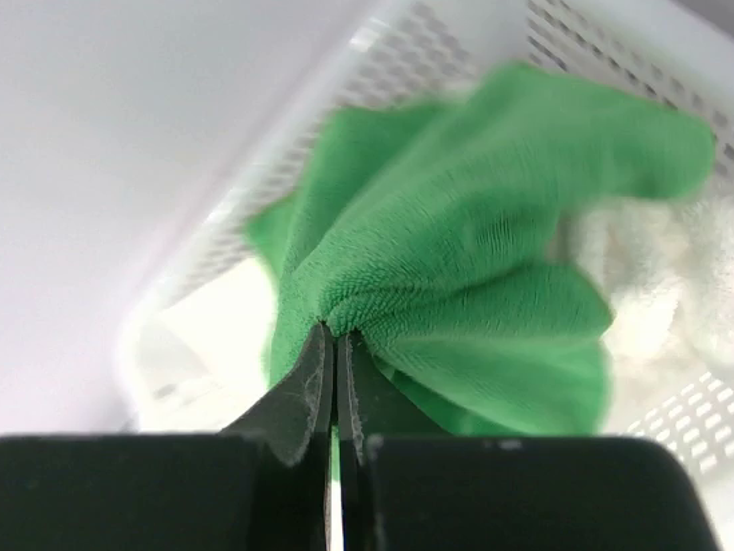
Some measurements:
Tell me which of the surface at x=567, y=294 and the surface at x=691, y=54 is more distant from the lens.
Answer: The surface at x=691, y=54.
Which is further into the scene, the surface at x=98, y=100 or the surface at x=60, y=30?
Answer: The surface at x=98, y=100.
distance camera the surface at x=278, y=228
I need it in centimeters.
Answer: Roughly 32.9 centimetres.
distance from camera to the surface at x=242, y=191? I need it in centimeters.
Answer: Roughly 33.8 centimetres.
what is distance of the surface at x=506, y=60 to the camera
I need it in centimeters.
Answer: Roughly 30.9 centimetres.
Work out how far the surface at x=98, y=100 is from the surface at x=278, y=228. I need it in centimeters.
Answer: Roughly 12.4 centimetres.
